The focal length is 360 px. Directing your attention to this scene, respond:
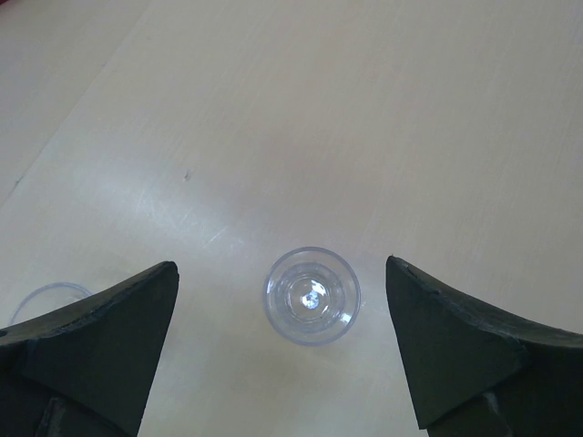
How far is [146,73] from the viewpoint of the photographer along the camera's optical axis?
354 mm

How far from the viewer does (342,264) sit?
305 millimetres

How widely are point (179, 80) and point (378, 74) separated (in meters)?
0.194

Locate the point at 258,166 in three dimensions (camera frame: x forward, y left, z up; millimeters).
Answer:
(328, 32, 50)

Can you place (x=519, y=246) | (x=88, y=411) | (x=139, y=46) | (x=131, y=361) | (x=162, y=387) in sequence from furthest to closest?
(x=139, y=46) → (x=519, y=246) → (x=162, y=387) → (x=131, y=361) → (x=88, y=411)

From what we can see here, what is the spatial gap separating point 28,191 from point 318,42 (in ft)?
1.016

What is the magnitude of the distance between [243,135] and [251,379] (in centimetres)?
21.2

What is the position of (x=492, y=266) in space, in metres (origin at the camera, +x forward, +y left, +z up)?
(0.303, -0.169, -0.038)

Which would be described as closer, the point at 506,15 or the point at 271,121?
the point at 271,121

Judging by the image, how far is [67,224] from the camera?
0.318 metres

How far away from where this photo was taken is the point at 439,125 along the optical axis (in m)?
0.335

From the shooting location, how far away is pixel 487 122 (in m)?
0.335

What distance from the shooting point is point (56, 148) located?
336 millimetres

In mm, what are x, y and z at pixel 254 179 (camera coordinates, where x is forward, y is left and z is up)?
(324, 35, 37)

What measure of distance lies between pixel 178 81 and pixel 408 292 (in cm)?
32.0

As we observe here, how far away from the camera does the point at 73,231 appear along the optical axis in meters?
0.316

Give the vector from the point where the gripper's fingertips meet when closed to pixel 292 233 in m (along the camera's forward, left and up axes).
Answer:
(0.163, -0.005, 0.009)

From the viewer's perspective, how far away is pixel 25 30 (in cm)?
36.9

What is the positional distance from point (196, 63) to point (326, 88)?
132 mm

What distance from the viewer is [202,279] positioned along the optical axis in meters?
0.304

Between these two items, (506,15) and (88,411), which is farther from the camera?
(506,15)

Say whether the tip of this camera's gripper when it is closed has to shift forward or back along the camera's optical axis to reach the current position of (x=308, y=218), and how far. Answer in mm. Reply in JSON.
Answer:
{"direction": "forward", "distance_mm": 166}

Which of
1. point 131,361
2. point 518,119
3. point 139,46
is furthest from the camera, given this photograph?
point 139,46

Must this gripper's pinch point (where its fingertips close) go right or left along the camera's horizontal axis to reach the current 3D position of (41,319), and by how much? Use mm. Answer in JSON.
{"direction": "left", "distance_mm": 57}

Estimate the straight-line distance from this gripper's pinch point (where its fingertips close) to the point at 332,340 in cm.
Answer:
16.5

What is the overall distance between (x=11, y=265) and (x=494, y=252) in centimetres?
41.8
